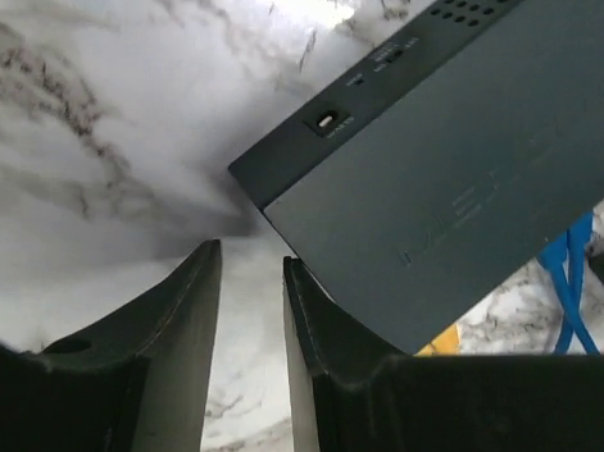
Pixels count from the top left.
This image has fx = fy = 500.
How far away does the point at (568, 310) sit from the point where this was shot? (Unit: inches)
9.9 inches
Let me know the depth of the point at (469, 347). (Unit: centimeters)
26.0 centimeters
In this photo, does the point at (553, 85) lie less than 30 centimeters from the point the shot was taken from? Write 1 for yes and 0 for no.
1
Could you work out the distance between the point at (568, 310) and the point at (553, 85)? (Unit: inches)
5.6 inches
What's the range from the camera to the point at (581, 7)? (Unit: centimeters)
13.7 centimeters
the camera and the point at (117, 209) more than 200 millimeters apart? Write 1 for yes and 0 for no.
0
